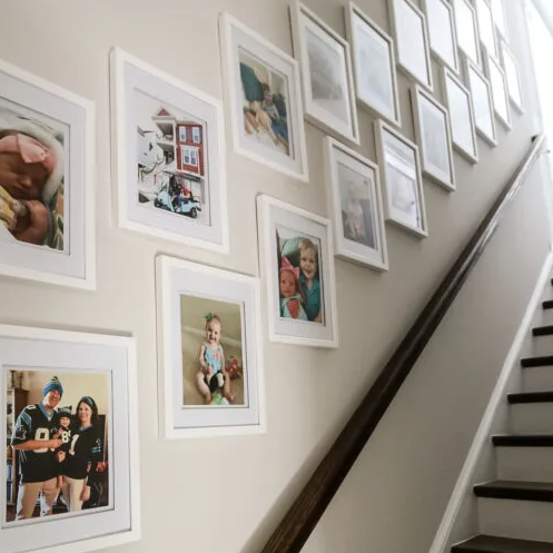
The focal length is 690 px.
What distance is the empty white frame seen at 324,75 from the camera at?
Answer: 2.04 meters
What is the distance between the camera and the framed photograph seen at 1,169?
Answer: 1.20 meters
